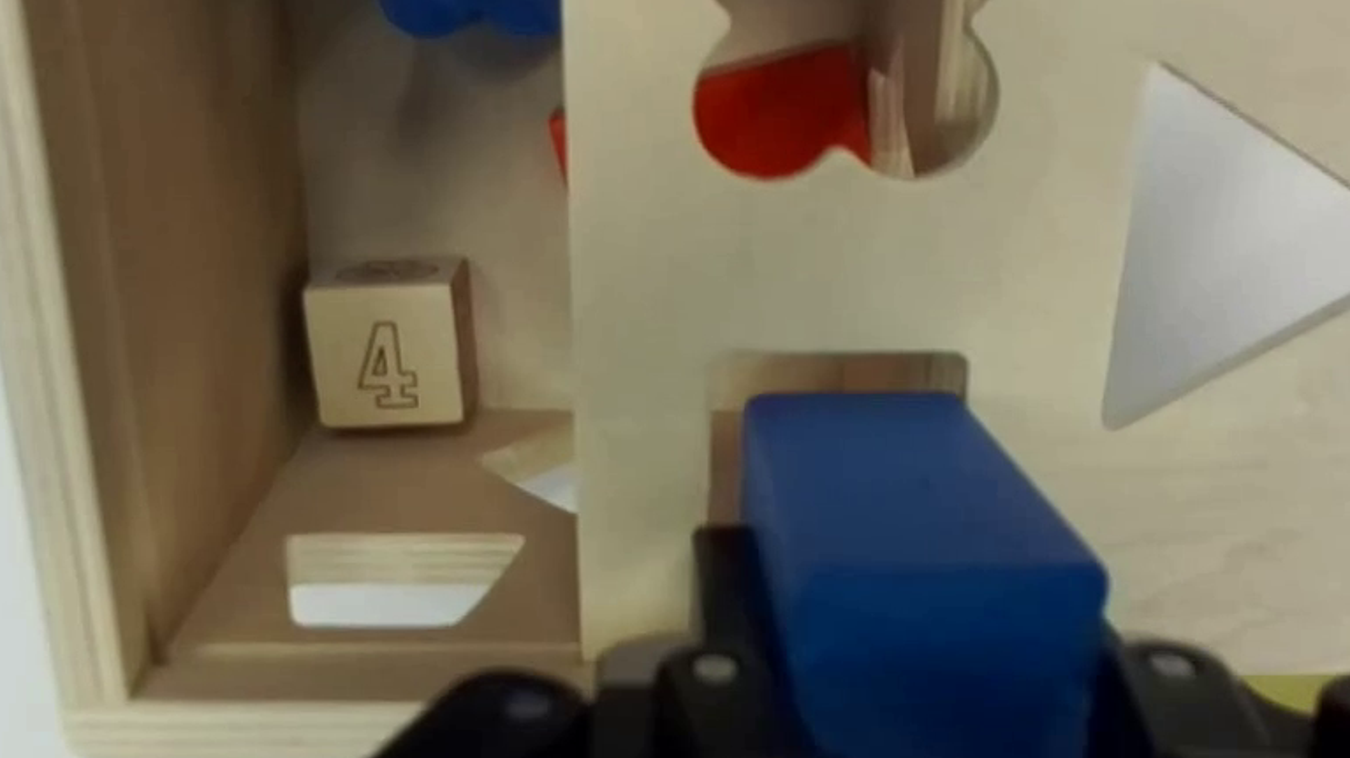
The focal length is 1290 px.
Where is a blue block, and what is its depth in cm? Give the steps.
Location: (924, 572)
Edges: (773, 612), (1102, 612)
Apparent span = 1102 − 773 = 329 px
Actual span ≈ 3.2 cm
Distance = focal length × actual span / apparent span = 1290 × 3.2 / 329 = 12.5 cm
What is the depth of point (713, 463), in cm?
17.5
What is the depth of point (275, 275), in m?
0.262
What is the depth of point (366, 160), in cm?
28.5
